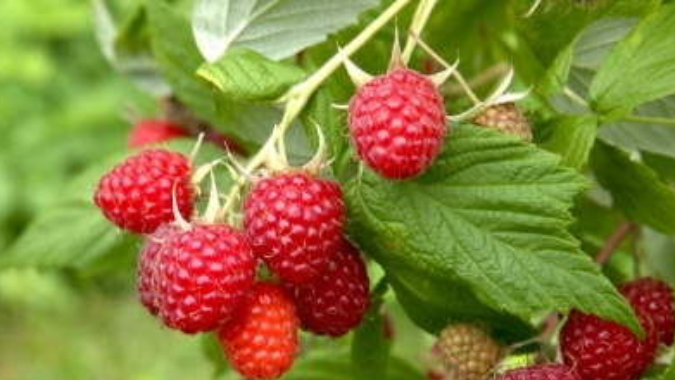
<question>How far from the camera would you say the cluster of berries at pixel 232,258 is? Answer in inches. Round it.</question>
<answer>About 15 inches.</answer>
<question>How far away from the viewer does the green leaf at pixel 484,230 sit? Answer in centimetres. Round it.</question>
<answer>About 40 centimetres.</answer>
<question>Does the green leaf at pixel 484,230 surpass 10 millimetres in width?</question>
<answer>Yep.</answer>
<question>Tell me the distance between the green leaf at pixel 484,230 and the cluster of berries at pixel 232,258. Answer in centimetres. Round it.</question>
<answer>About 5 centimetres.</answer>
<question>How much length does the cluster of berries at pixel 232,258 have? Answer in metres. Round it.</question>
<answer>About 0.06 metres.</answer>
